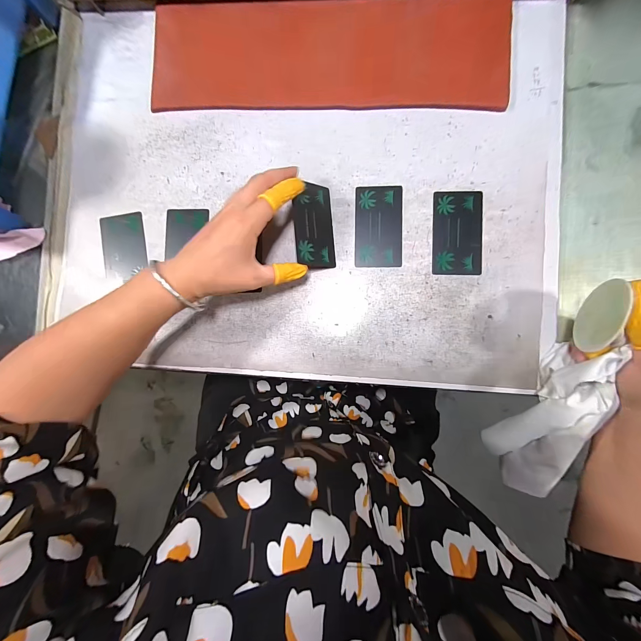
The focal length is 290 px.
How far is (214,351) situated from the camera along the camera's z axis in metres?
0.314

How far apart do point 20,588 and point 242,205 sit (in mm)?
267

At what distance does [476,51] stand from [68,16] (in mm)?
475

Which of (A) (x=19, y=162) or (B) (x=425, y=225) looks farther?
(A) (x=19, y=162)

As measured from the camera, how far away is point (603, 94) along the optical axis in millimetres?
300

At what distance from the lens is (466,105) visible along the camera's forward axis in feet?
1.030

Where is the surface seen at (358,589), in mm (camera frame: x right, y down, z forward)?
(18, 124, 134)

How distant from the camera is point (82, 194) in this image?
0.338 meters

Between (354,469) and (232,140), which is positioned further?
(232,140)

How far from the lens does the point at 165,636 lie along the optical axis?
109 mm

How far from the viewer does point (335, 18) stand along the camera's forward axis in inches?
12.59

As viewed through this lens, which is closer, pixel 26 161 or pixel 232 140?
pixel 232 140

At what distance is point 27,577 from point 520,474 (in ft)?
1.321

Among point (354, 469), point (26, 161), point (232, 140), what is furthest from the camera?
point (26, 161)

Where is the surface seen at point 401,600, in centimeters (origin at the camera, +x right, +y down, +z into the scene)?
(3.8, 13.3, 13.8)

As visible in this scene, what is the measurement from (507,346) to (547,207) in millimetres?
147

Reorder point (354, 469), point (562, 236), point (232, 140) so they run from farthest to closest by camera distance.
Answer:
point (232, 140)
point (562, 236)
point (354, 469)

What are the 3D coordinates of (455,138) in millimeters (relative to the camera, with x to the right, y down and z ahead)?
(143, -193, 306)

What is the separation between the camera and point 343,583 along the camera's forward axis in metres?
0.134

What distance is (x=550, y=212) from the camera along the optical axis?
29.3 centimetres

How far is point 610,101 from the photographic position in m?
0.300

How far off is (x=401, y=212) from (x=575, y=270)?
0.185m

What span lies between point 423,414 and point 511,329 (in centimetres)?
20.1
